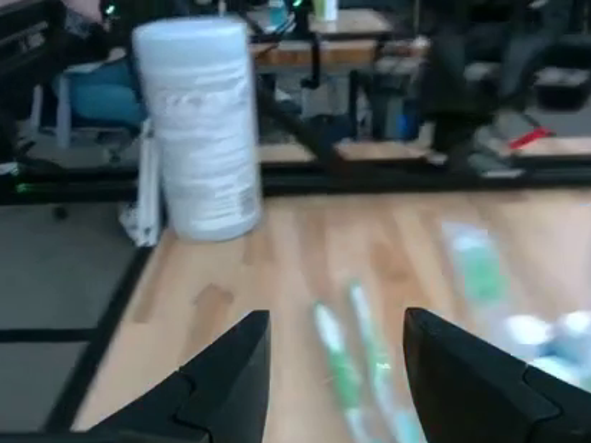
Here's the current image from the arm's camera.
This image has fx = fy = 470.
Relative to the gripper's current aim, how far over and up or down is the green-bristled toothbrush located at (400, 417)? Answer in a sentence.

Correction is 5.8 cm right and 16.3 cm down.

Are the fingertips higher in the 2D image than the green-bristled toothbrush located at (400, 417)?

Yes.

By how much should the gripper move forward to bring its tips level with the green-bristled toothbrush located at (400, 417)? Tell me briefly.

About 16.6 cm, forward only.

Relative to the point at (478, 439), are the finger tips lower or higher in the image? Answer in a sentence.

In the image, the finger tips appear higher than the point at (478, 439).

